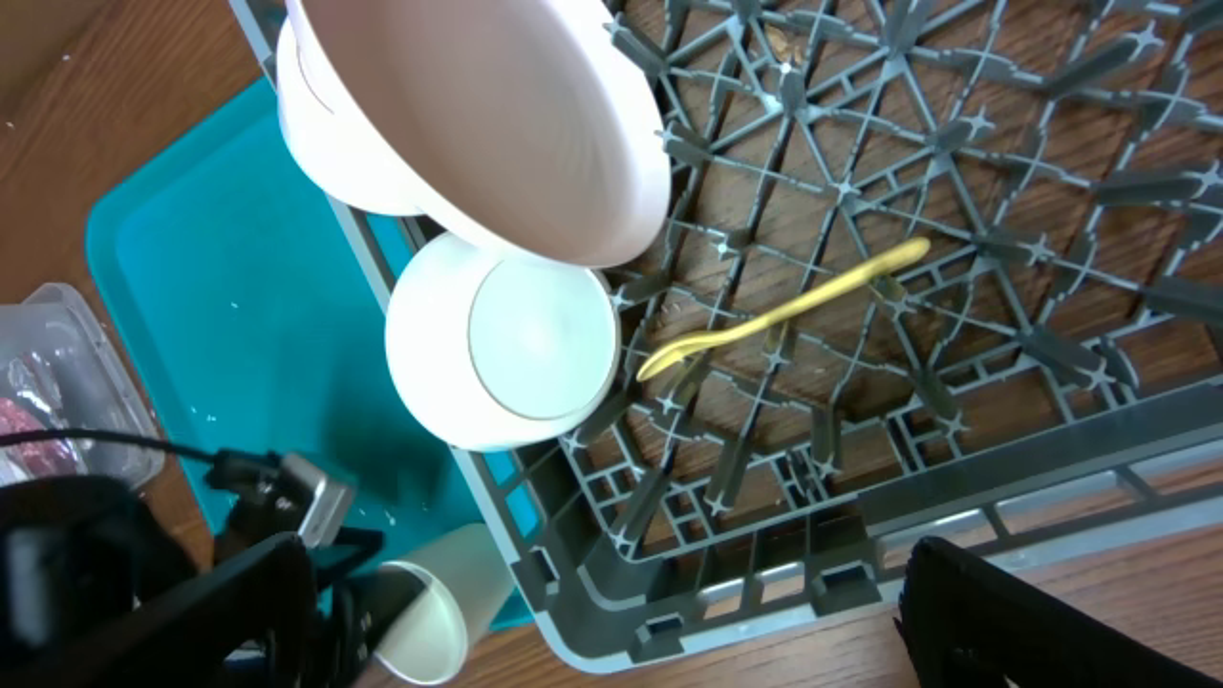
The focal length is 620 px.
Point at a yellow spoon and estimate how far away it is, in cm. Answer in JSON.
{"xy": [906, 255], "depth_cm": 29.0}
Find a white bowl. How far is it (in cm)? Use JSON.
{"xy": [503, 323], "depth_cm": 27.6}
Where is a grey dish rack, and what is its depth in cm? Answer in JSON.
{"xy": [660, 576], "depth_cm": 36.7}
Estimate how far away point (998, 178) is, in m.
0.297
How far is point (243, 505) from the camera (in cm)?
33.0
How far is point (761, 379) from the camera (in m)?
0.353
